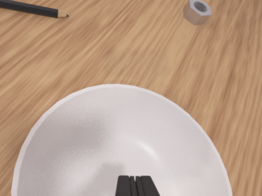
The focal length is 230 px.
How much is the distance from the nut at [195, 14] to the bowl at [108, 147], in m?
0.227 m
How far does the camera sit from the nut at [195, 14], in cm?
32.5 cm
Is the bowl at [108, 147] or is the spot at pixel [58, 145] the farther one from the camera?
the bowl at [108, 147]
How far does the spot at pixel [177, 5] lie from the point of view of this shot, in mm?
347 mm
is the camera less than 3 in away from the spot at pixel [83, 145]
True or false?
false
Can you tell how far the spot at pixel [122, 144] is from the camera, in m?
0.199 m
